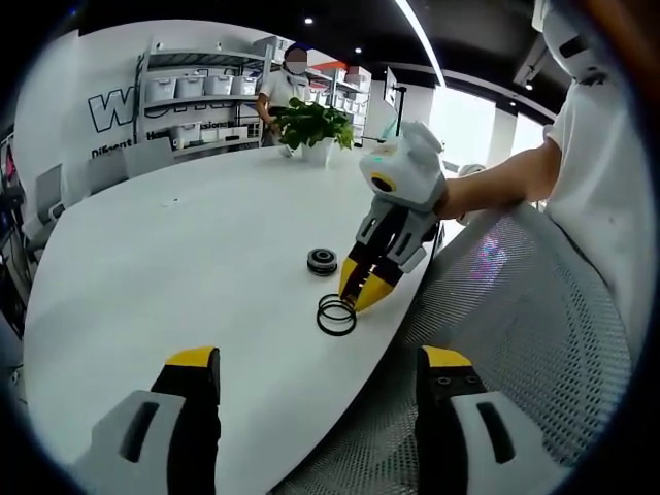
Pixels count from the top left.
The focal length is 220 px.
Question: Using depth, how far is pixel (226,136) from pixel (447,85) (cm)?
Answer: 528.2 cm

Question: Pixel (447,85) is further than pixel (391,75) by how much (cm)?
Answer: 203.9 cm

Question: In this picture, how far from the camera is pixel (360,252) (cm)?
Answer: 24.9 cm

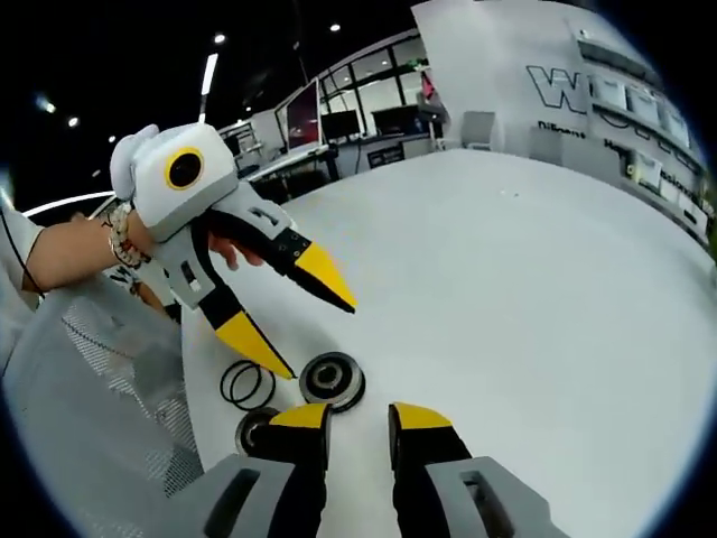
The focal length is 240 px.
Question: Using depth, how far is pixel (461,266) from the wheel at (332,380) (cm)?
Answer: 17.5 cm

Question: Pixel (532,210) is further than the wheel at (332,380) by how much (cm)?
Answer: 17.2 cm

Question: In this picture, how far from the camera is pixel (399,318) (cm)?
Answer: 19.7 cm

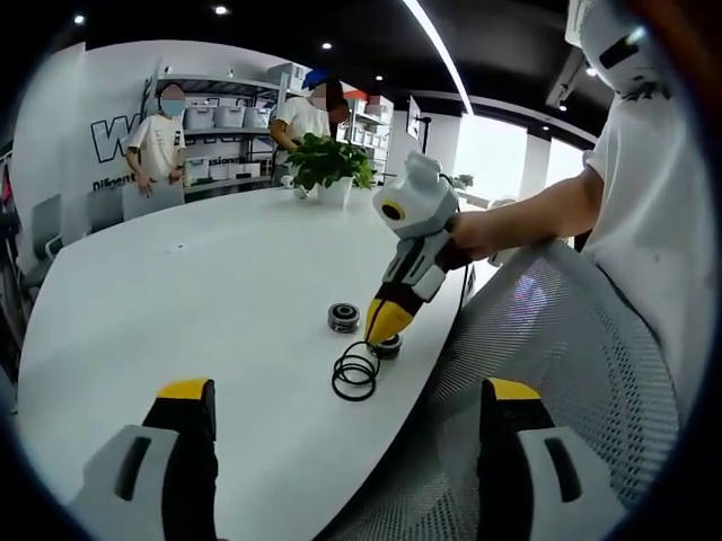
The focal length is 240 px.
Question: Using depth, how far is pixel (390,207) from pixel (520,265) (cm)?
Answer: 22.1 cm

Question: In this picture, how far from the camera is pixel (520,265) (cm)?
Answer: 29.0 cm

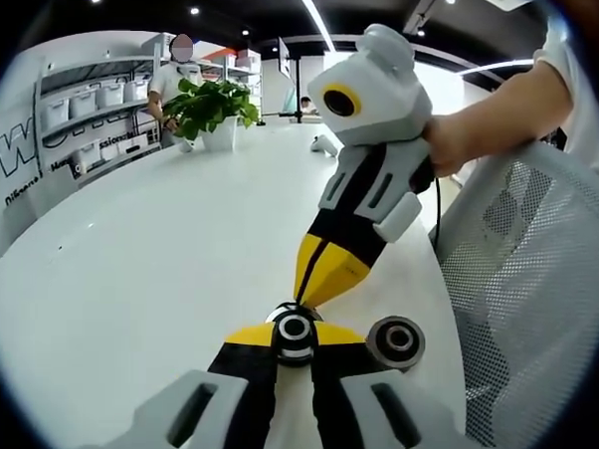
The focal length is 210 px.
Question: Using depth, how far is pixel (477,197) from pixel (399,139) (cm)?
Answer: 16.3 cm

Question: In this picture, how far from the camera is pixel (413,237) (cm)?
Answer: 24.0 cm

